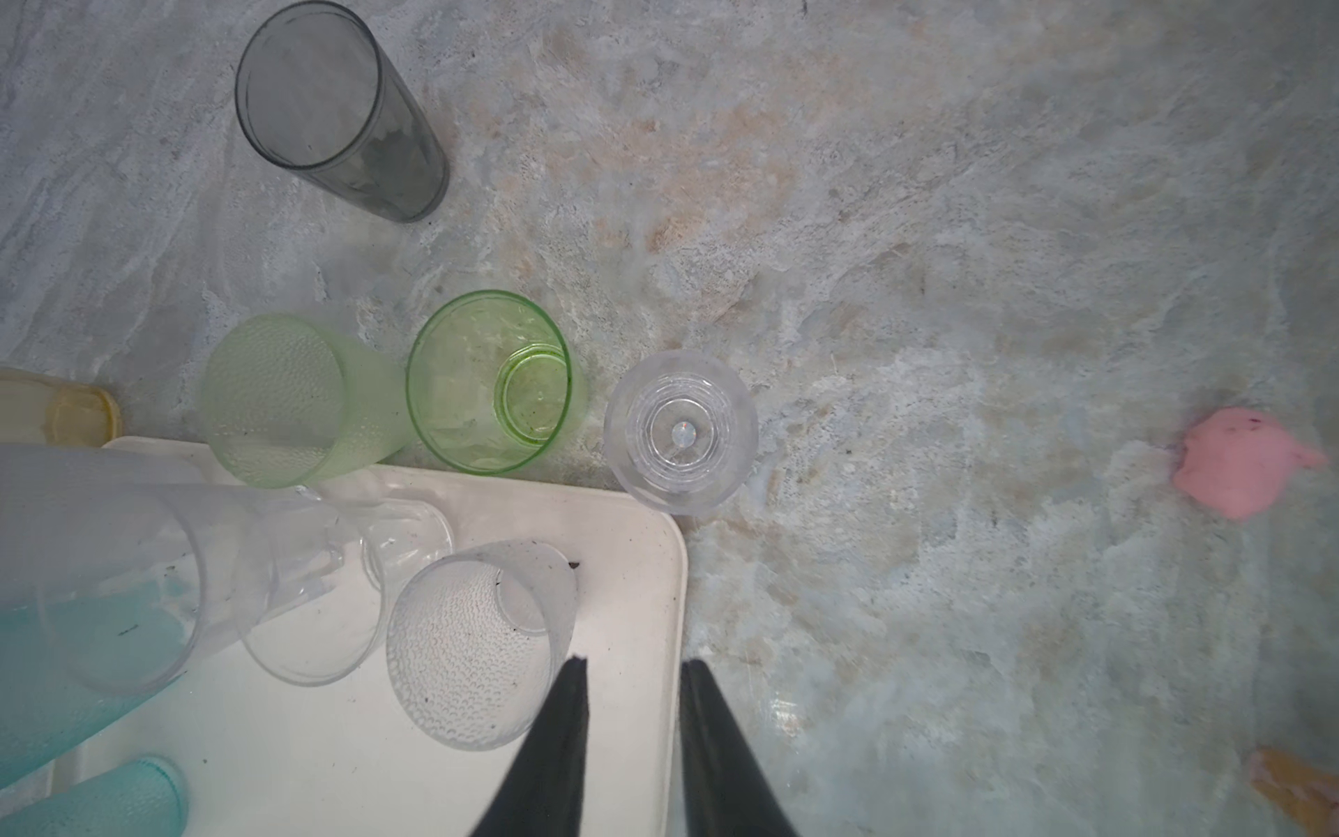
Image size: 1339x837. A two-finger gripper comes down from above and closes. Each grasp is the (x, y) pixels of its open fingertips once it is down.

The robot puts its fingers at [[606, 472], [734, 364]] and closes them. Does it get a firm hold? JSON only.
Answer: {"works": true}

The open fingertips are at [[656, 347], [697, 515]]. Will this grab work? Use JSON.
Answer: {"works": true}

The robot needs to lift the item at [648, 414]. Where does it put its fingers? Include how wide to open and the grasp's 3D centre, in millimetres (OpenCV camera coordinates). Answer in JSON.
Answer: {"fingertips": [[653, 515], [699, 344]], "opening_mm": 90, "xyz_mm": [22, 6, 253]}

